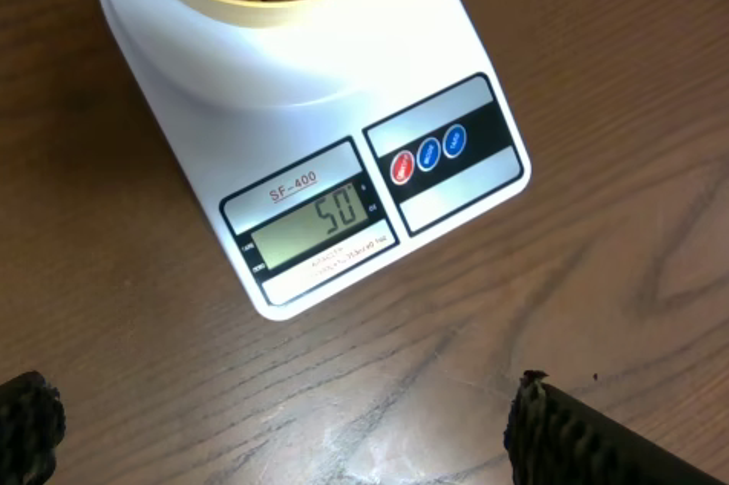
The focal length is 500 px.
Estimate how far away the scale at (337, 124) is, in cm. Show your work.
Real size ~ 14.9 cm
Edge pixels: (174, 147), (460, 4)
Size in the image = sqrt((460 - 174)**2 + (147 - 4)**2) = 320 px
Depth = focal length * real size / size in the image = 500 * 14.9 / 320 = 23.3 cm
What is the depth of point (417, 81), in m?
0.23
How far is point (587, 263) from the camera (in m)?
0.26
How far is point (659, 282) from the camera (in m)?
0.27
